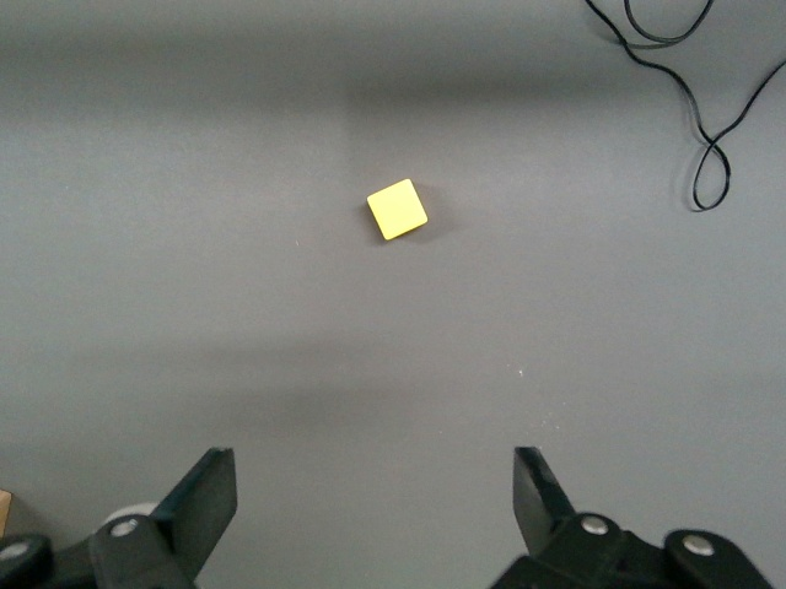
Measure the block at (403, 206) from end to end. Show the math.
Actual span ≈ 4.9 cm
Endpoints: (376, 219), (419, 199)
Apparent span = √((419 − 376)² + (219 − 199)²) = 47 px
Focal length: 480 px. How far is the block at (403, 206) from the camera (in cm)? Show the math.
Distance = focal length × actual span / apparent span = 480 × 4.9 / 47 = 50.0 cm
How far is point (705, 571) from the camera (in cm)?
8.8
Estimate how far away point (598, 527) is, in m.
0.102
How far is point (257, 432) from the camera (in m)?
0.609
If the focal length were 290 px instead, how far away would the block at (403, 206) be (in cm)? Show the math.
Distance = focal length × actual span / apparent span = 290 × 4.9 / 47 = 30.2 cm
